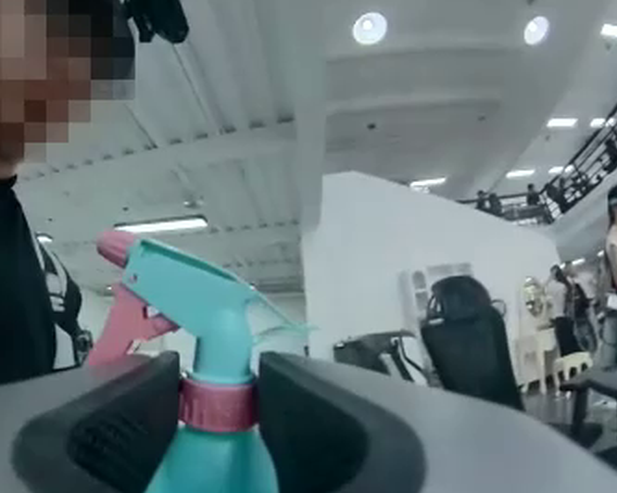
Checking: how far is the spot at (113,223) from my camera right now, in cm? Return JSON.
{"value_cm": 327.2}
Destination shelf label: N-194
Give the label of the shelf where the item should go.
Shelf N-194
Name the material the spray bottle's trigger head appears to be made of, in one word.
Plastic
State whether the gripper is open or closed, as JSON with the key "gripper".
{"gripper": "closed around the spray bottle's neck"}
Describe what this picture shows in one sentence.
A teal and pink spray bottle sits between two dark gripper fingers in a large white indoor hall, with a person at the left and chairs in the background.
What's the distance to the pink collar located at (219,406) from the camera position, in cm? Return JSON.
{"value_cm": 8.7}
